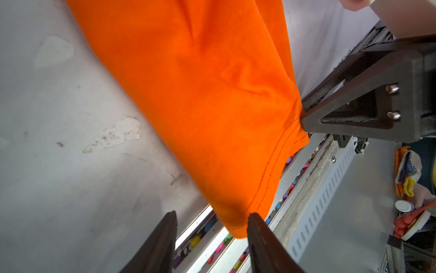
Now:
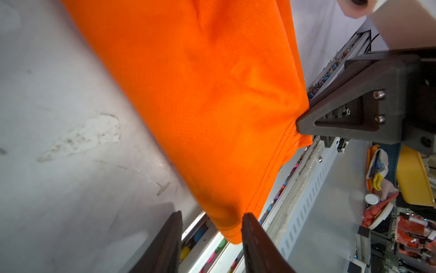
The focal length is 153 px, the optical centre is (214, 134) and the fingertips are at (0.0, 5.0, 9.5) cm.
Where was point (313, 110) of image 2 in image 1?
[318, 107]
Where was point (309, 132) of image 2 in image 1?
[315, 129]
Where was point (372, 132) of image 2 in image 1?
[386, 130]
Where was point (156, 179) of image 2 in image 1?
[170, 171]
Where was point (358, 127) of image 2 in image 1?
[369, 124]
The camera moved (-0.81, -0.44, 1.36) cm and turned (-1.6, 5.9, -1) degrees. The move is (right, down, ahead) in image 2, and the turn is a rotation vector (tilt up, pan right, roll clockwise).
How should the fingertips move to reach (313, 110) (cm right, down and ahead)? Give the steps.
Match in image 1: (318, 107)
Lens distortion: small
Without the rotation = (318, 107) rotated by (1.6, -5.9, 1) degrees = (297, 106)
Shift in x = 297 - 313 = -16 px
Pixels from centre = 297 - 214 = 83 px
Depth = (focal length × move right - pixels from centre × move ahead) / shift = (153 × (-0.81) - 83 × 1.36) / (-16) = (-123.93 - 112.88) / (-16) = -236.81 / (-16) = 14.8 cm
Right of the camera = (x - centre x) × depth / focal length = (313 - 214) × 14.8 / 153 = 9.6 cm
Down from the camera = (y - centre y) × depth / focal length = (110 - 134) × 14.8 / 153 = -2.3 cm
Offset = (right, down, depth) - fingertips = (9.6, -2.3, 14.8) - (0.0, 5.0, 9.5) = (9.6, -7.3, 5.3) cm
If I closed now, would that point be between the fingertips? no
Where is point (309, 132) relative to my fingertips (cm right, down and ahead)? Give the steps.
Match in image 1: (315, 129)
Lens distortion: small
Without the rotation = (315, 129) rotated by (1.6, -5.9, 1) degrees = (294, 127)
Shift in x = 294 - 309 = -15 px
Pixels from centre = 294 - 214 = 80 px
Depth = (focal length × move right - pixels from centre × move ahead) / shift = (153 × (-0.81) - 80 × 1.36) / (-15) = (-123.93 - 108.8) / (-15) = -232.73 / (-15) = 15.5 cm
Right of the camera = (x - centre x) × depth / focal length = (309 - 214) × 15.5 / 153 = 9.6 cm
Down from the camera = (y - centre y) × depth / focal length = (132 - 134) × 15.5 / 153 = -0.2 cm
Offset = (right, down, depth) - fingertips = (9.6, -0.2, 15.5) - (0.0, 5.0, 9.5) = (9.6, -5.2, 6.0) cm
If I closed now, would that point be between the fingertips? no
